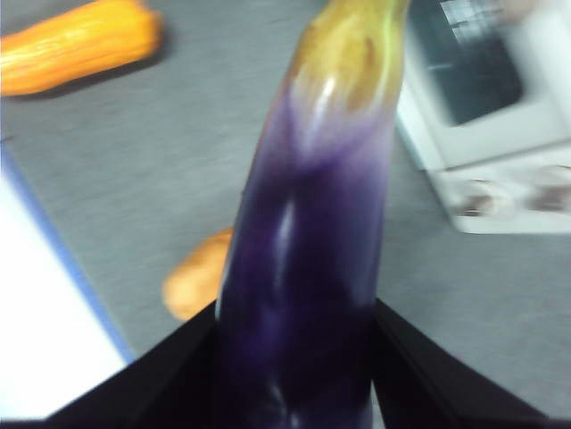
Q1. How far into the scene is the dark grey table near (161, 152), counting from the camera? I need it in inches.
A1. 13.5

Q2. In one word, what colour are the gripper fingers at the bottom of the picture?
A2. Black

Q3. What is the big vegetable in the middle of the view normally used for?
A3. It is normally cooked and eaten as food.

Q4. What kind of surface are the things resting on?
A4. A flat grey surface

